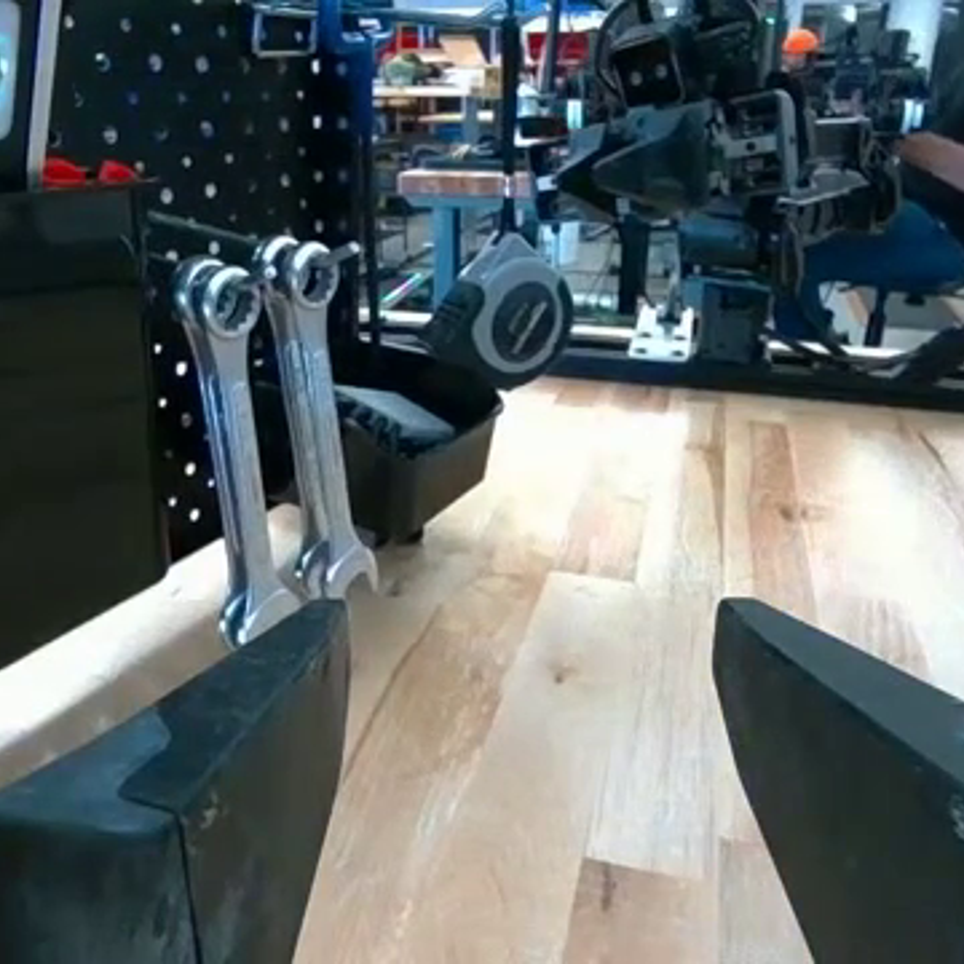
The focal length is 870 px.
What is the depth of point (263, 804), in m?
0.073
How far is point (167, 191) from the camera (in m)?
0.362
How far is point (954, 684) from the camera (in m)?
0.368
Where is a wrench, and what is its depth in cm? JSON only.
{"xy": [220, 298], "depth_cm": 27.1}
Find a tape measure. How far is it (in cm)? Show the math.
Location: (499, 330)
Edges: (472, 367), (547, 260)
Apparent size = √((547 - 472)² + (367 - 260)²) = 131 px
Physical size ≈ 6.0 cm
Distance from the camera = focal length × physical size / apparent size = 870 × 6.0 / 131 = 39.8 cm
